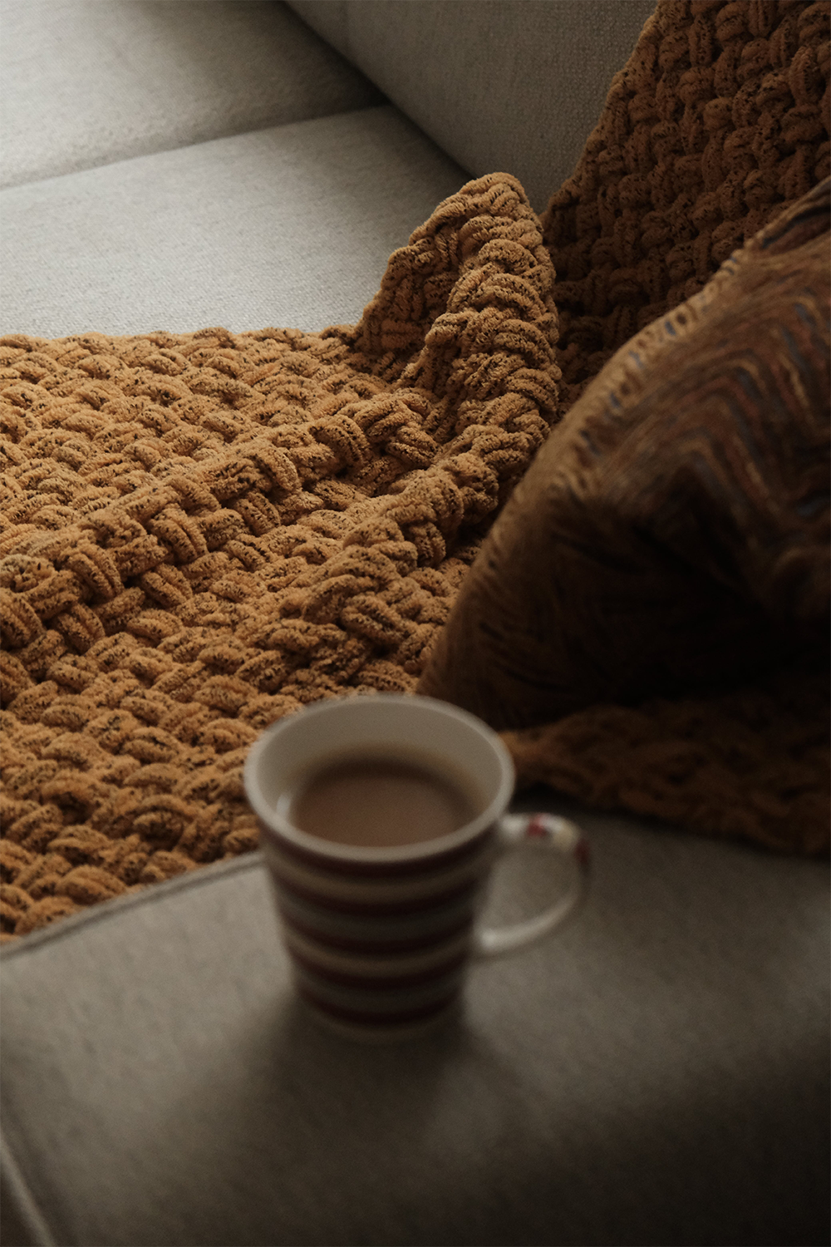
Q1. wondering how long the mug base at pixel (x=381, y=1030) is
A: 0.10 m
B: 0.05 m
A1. B: 0.05 m

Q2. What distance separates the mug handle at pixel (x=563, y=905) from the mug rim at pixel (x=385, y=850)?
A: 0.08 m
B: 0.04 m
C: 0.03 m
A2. A: 0.08 m

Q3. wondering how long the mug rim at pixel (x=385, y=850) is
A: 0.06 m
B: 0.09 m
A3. B: 0.09 m

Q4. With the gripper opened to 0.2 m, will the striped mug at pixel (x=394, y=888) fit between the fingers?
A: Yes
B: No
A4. A: Yes

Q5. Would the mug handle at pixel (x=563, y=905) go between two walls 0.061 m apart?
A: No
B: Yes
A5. B: Yes

